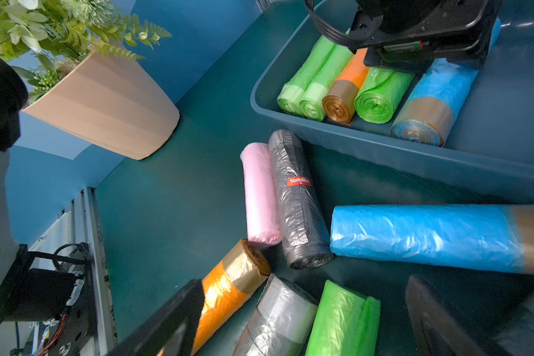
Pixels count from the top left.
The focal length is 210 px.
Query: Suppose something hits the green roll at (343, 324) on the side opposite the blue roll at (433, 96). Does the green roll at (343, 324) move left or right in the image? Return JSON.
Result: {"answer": "right"}
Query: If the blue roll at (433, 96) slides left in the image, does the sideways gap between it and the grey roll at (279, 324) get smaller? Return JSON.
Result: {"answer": "yes"}
